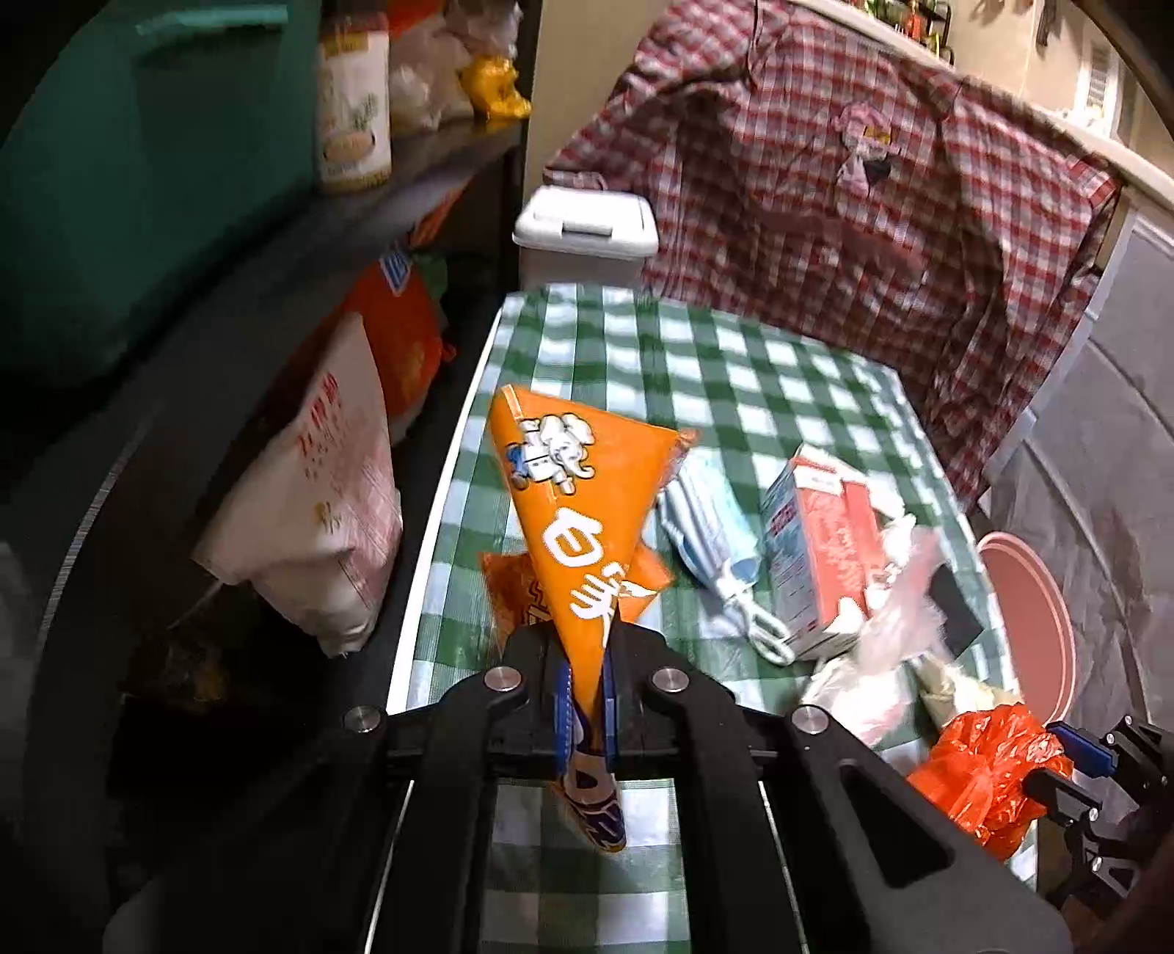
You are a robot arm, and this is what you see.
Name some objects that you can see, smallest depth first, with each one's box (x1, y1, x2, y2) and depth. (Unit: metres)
clear plastic bag: [802, 528, 945, 746]; 0.164 m
blue face mask: [657, 449, 795, 666]; 0.262 m
white plastic container: [513, 186, 658, 289]; 0.517 m

